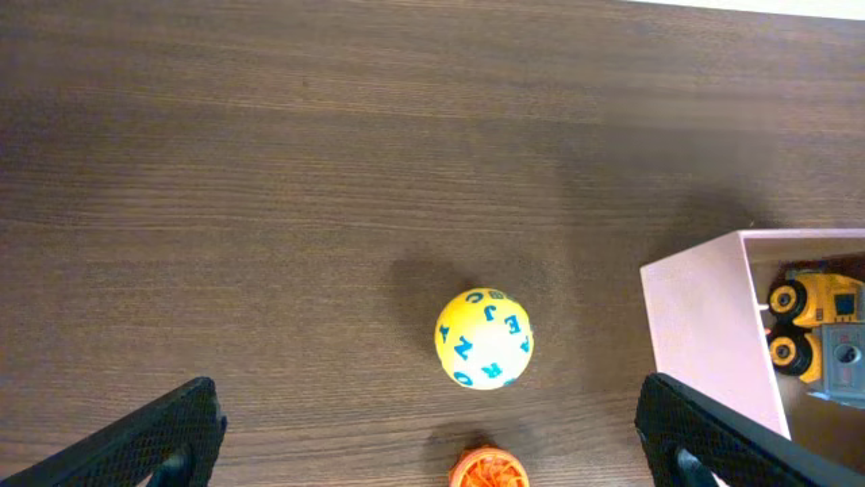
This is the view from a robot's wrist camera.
[INFO] the ball at pixel (484, 338) est. width: 0.063 m
[INFO] viewer distance to the ball at pixel (484, 338): 0.271 m
